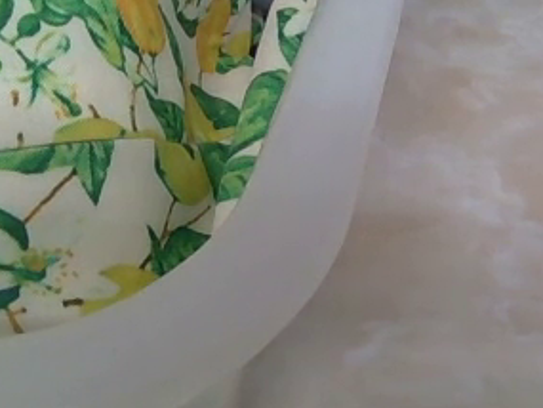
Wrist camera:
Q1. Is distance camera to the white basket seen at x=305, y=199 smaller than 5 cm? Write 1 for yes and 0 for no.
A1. 0

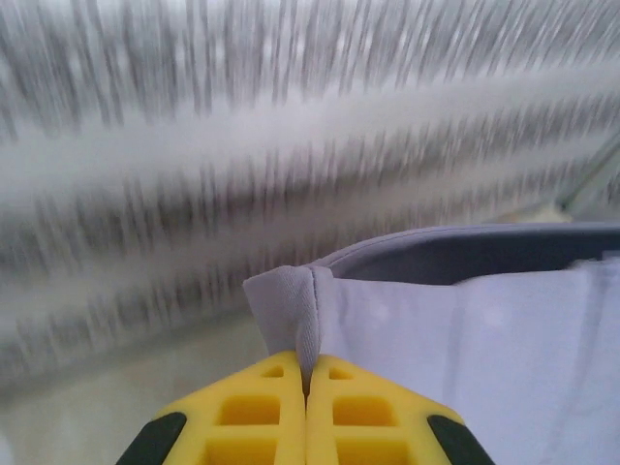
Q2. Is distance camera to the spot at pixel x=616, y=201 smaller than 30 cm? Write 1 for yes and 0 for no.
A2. 0

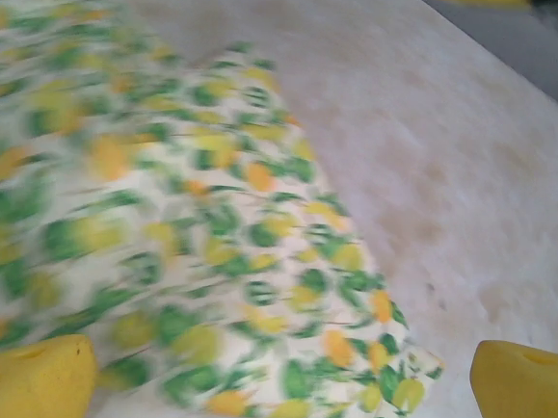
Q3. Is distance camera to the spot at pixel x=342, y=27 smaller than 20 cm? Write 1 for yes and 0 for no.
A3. 0

